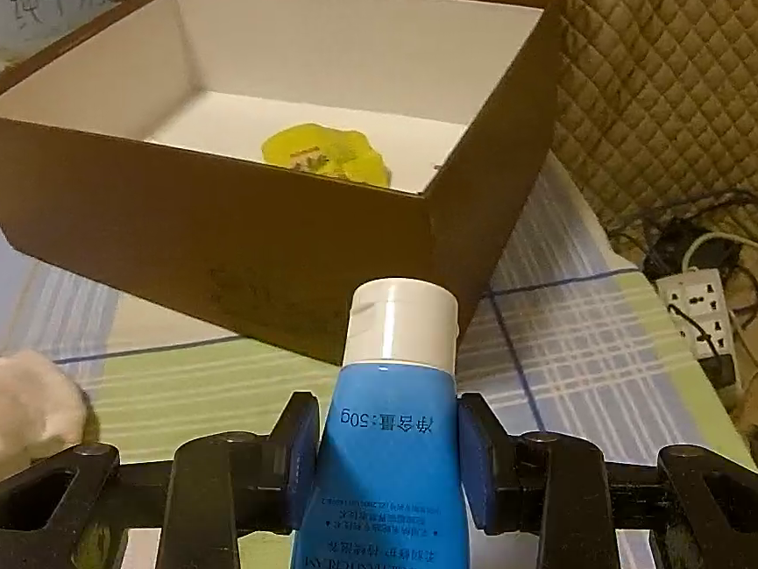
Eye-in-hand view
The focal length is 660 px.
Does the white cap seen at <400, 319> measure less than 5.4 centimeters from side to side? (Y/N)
Y
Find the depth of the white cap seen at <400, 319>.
14.1 centimeters
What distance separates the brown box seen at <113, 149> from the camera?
29.7 centimeters
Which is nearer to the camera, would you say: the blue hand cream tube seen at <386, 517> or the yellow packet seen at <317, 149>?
the blue hand cream tube
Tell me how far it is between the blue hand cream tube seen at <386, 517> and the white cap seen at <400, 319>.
4.4 centimeters
